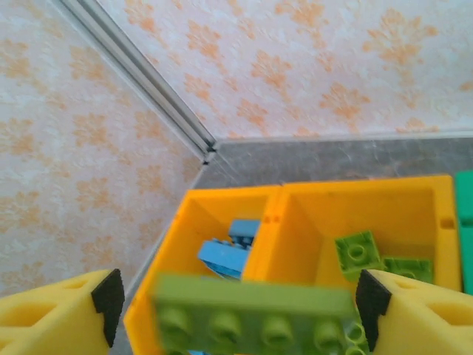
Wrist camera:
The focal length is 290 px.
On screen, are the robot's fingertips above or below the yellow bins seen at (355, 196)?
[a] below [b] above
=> [a] below
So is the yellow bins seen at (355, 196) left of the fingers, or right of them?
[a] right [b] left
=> [a] right
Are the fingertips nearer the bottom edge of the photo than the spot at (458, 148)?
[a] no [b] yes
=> [b] yes
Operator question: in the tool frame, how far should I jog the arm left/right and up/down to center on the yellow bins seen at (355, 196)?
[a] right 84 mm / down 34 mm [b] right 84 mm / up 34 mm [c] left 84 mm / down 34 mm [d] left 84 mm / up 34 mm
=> [a] right 84 mm / down 34 mm
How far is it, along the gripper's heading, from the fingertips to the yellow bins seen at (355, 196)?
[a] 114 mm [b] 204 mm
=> [a] 114 mm
